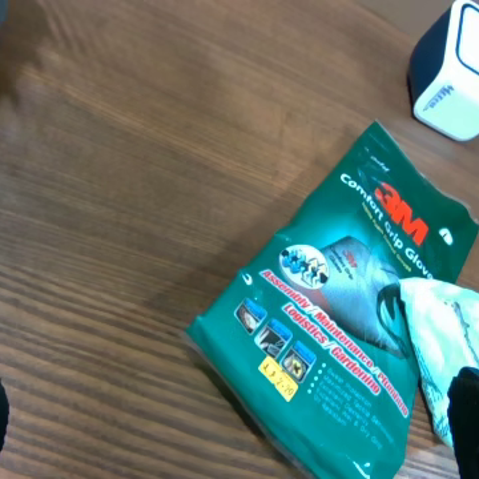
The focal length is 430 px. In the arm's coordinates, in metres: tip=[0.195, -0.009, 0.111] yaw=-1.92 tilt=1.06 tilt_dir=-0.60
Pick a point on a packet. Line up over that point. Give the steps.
Packet: pixel (301, 337)
Where the gripper would land: (108, 450)
Gap right in the image ~ 0.088 m
Gap up in the image ~ 0.057 m
Image right, in the arm's axes = (cos(yaw), sin(yaw)) = (cos(-1.92), sin(-1.92)) = (-0.342, -0.940)
Image up, in the arm's axes = (-sin(yaw), cos(yaw)) = (0.940, -0.342)
Move = gap right * image right + gap up * image up = 0.088 * (-0.342, -0.940) + 0.057 * (0.940, -0.342) = (0.023, -0.102) m
Goal = tip + move = (0.195, -0.009) + (0.023, -0.102) = (0.218, -0.111) m
Length of the move = sqrt(0.023**2 + (-0.102)**2) = 0.105 m
Lined up before moving (within 0.02 m)? 0.105 >= 0.02, so no
